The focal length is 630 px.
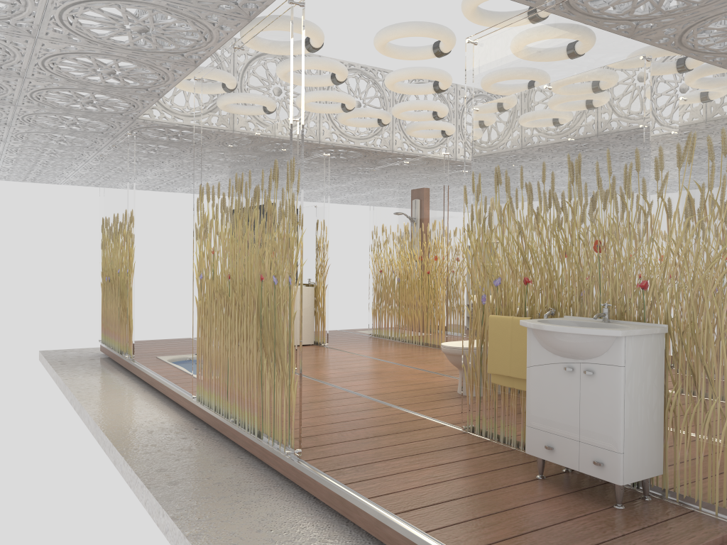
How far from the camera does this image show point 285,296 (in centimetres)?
359

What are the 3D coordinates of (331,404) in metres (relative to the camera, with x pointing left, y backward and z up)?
(0.25, -4.96, -1.04)

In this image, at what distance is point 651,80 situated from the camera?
3.02m

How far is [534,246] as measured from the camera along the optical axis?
12.0ft

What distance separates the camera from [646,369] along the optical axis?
9.50 feet

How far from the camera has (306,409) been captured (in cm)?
481

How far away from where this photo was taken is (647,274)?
3.04 meters

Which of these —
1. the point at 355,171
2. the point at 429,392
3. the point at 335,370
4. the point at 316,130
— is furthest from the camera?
the point at 355,171

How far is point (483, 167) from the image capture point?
13.2 ft

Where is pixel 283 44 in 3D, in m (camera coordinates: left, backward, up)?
(0.46, -3.61, 1.31)

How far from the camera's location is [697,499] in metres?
2.83

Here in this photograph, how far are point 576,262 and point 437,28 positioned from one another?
2.69 meters

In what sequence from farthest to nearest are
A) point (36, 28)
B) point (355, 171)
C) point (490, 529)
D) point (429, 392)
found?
1. point (355, 171)
2. point (429, 392)
3. point (36, 28)
4. point (490, 529)

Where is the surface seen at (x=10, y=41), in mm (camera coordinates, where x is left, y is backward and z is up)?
(2705, -4822, 1770)

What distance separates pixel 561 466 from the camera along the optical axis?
3.47m

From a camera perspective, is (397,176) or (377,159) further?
(377,159)

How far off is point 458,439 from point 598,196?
1737mm

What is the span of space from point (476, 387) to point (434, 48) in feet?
10.4

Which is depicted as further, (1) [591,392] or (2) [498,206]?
(2) [498,206]

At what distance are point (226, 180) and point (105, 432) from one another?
2.10 m

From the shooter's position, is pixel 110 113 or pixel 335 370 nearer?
pixel 335 370

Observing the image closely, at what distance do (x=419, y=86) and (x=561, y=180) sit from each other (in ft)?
12.4

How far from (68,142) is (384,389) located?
6101 millimetres
